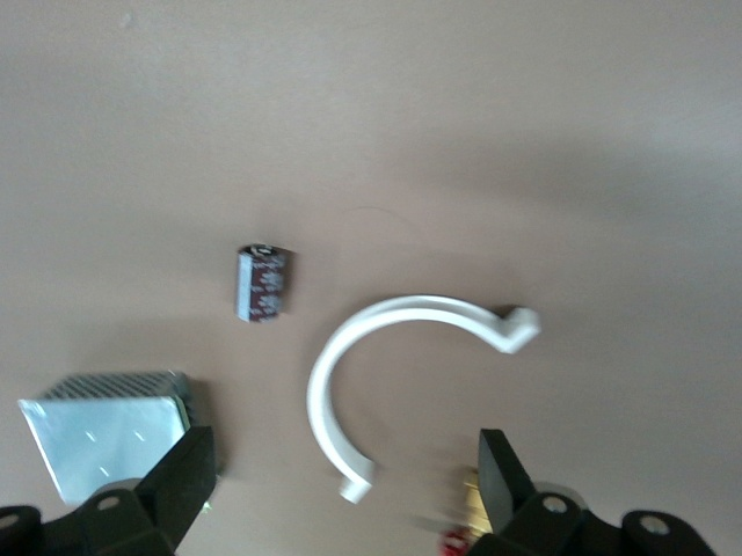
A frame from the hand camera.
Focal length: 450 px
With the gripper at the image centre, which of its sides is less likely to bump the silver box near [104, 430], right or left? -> Right.
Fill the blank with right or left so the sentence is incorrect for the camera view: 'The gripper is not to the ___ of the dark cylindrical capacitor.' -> Right.
